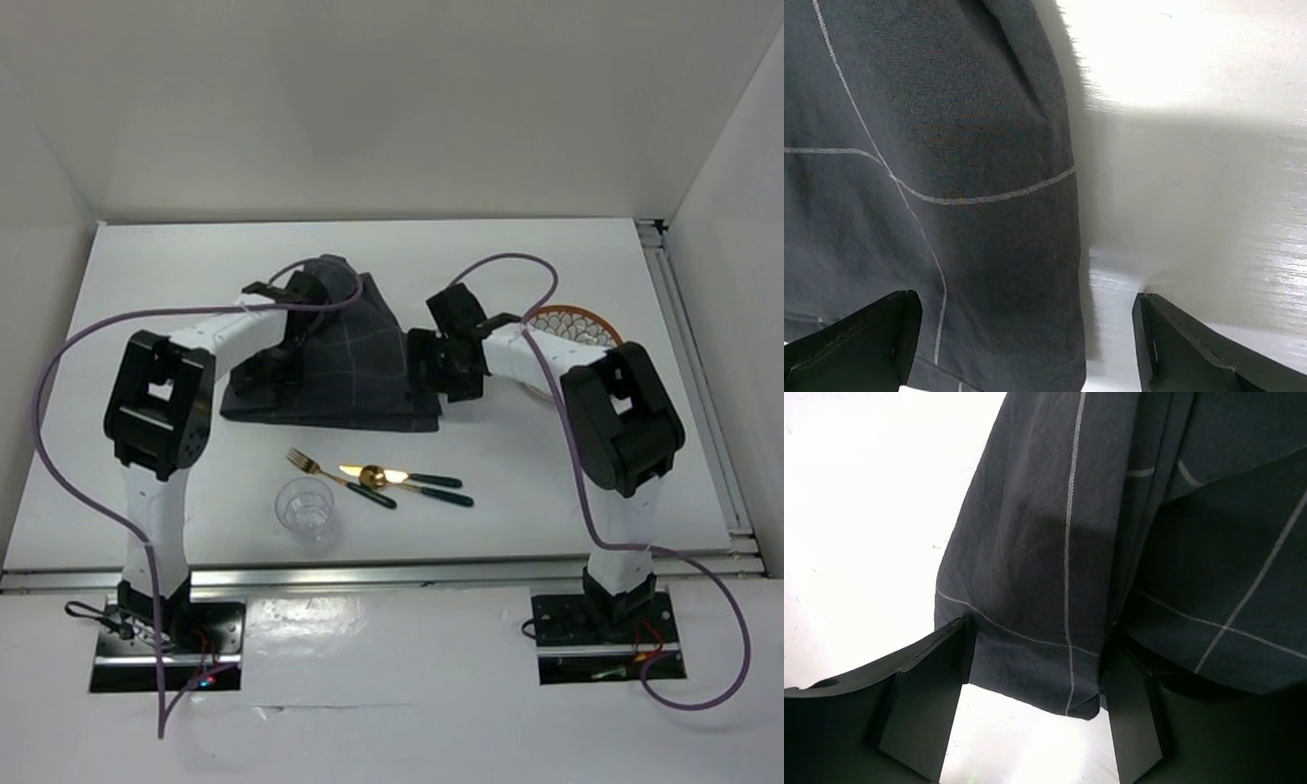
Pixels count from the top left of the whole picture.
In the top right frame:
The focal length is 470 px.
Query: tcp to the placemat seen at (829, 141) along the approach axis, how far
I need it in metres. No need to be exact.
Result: 0.03 metres more.
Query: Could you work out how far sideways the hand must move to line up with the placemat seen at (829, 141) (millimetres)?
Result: Approximately 60 millimetres left.
